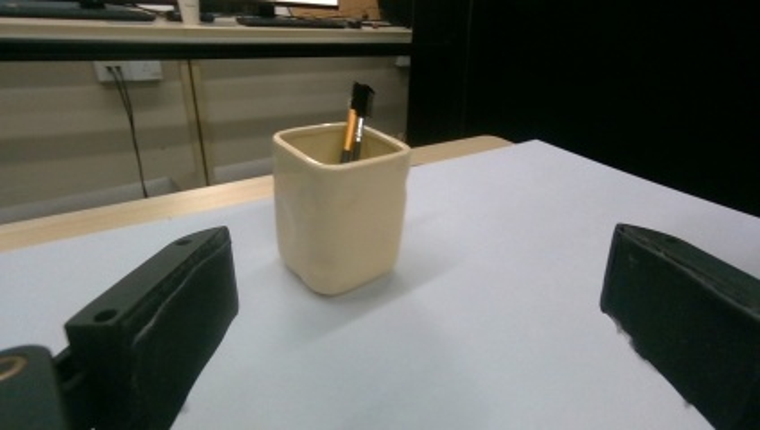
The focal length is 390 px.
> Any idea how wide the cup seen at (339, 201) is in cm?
9.7
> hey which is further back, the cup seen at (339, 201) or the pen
pen
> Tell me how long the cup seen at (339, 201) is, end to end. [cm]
13.6
